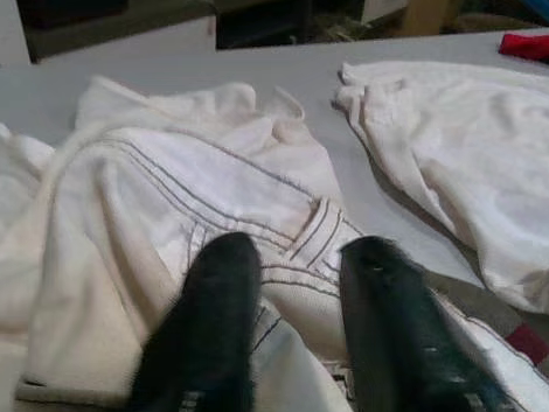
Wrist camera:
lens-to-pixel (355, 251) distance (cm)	9.3
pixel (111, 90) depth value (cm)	44.3
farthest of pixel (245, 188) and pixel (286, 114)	pixel (286, 114)
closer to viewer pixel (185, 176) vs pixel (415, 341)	pixel (415, 341)
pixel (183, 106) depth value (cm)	42.8
